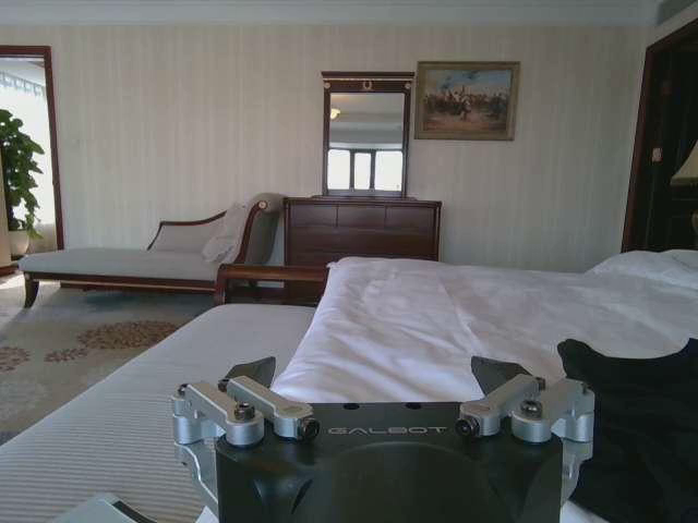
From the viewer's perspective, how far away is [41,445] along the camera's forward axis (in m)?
0.70

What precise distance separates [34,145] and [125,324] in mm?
2955

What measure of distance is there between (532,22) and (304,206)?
7.504 ft

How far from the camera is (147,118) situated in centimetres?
361.6

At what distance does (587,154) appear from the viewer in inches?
134.96

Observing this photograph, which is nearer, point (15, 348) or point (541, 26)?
point (15, 348)

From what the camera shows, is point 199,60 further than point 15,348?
Yes

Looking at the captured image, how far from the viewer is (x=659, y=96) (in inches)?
125.36

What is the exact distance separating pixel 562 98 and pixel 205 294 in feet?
10.51

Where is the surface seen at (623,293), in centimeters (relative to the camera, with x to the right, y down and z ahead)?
(71.8, 6.8, 112.1)

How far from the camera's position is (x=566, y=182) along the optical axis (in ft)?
11.39

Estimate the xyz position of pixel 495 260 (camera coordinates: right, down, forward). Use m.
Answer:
(1.220, -0.056, 3.600)

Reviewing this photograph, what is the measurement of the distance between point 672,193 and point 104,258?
14.169 ft

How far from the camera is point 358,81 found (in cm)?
340.0

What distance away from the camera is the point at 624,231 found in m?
3.44

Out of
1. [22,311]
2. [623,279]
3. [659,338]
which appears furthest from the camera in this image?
[22,311]

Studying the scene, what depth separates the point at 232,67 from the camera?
3511 mm

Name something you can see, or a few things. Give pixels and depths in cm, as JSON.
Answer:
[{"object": "duvet", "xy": [458, 316], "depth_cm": 87.8}, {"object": "black shirt", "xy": [638, 426], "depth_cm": 36.0}]
